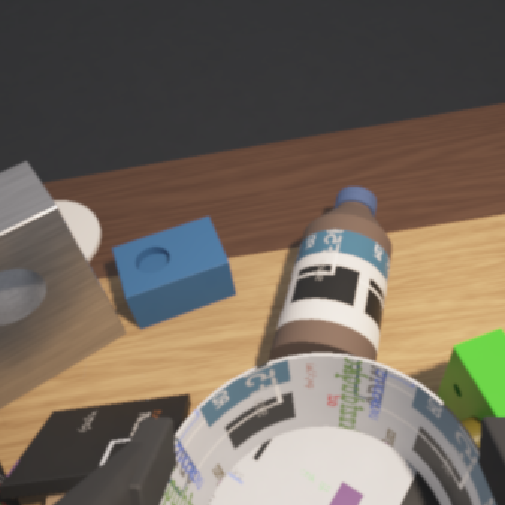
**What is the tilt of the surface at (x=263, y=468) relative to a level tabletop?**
~0 deg

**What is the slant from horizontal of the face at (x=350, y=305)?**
~24 deg

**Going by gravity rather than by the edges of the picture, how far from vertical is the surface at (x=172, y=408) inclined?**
~52 deg

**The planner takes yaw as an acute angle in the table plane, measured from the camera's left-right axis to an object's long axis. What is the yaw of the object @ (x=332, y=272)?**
~75 deg

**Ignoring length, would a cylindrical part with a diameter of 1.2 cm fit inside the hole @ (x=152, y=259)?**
yes

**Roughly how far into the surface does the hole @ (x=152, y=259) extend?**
~0.8 cm

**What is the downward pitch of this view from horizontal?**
~51 deg

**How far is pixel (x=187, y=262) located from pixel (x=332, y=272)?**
~10.3 cm

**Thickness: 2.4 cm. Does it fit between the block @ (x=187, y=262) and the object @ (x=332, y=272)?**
yes

